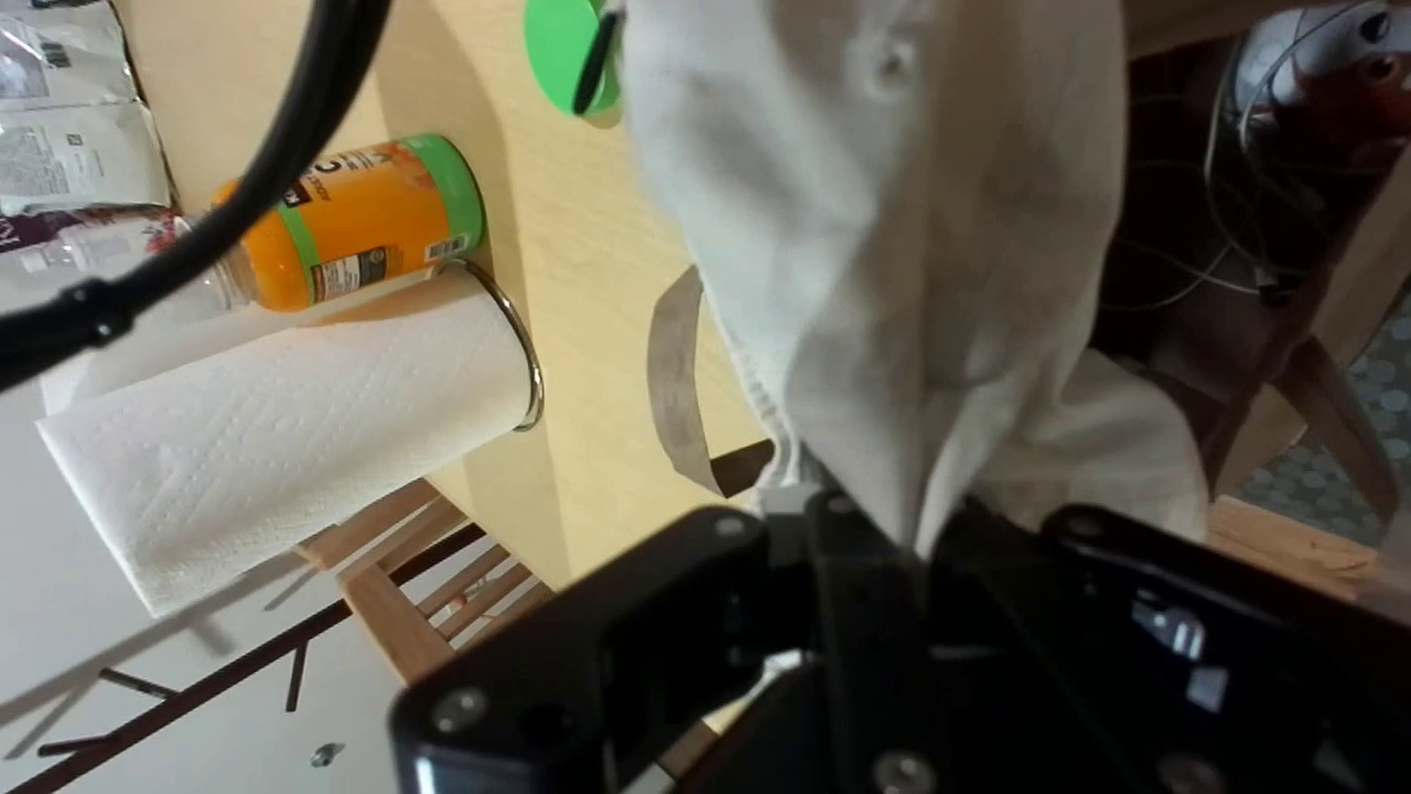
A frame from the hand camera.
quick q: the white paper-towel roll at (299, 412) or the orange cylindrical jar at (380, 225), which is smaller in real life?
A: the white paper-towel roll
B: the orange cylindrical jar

B

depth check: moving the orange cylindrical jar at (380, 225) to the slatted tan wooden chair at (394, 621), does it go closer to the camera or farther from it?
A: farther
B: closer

A

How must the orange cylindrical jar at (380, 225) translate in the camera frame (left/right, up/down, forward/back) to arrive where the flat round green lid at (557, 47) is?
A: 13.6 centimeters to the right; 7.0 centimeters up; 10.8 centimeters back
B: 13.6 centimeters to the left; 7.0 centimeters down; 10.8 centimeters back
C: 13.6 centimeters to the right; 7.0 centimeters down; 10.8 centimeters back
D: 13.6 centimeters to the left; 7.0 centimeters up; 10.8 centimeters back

A

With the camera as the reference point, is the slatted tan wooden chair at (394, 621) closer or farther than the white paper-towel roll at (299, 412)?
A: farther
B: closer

A

